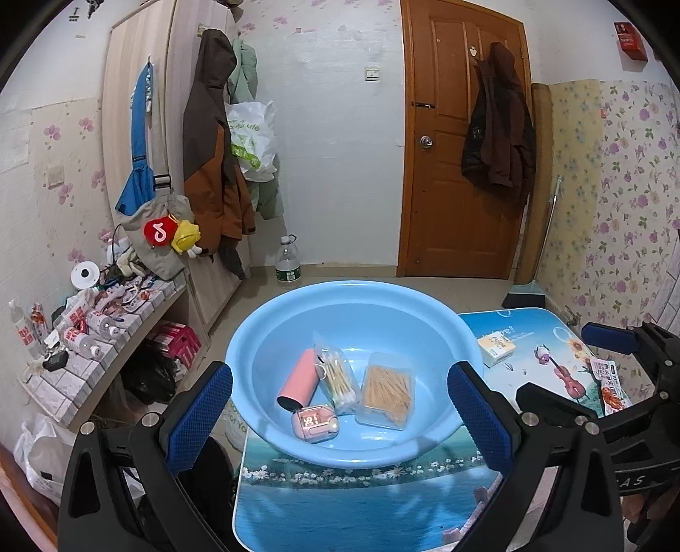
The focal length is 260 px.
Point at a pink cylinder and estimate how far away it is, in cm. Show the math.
Location: (300, 385)
Edge pixels: (290, 374), (316, 387)
Size in the image = √((316 − 290)² + (387 − 374)²) = 29 px
True size ≈ 3.4 cm
Depth = focal length × true size / size in the image = 260 × 3.4 / 29 = 30.5 cm
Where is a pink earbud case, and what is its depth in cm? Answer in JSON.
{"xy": [315, 423], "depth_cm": 24.3}
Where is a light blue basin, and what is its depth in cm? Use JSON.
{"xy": [464, 336], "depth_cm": 25.4}
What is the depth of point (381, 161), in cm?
140.1
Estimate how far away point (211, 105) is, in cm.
71.7
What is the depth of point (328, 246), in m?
1.69
